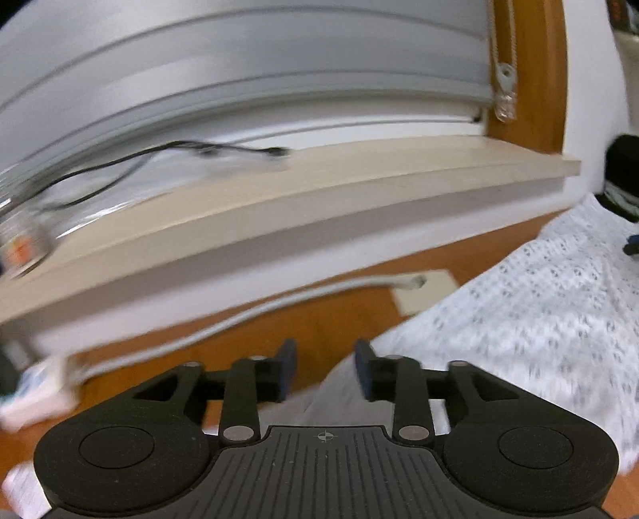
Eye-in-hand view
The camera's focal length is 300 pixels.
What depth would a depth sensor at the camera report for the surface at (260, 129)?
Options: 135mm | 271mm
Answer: 271mm
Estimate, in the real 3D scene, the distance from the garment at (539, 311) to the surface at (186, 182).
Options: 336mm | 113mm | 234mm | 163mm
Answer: 336mm
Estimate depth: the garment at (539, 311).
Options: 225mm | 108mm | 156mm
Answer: 225mm
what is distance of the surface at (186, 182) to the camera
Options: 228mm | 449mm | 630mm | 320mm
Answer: 228mm
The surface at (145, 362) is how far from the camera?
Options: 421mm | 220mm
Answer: 220mm
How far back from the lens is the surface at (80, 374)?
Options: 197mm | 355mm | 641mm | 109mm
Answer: 197mm
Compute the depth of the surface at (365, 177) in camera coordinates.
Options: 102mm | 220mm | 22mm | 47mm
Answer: 220mm
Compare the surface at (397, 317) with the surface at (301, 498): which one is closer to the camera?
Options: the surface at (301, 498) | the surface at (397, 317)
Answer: the surface at (301, 498)
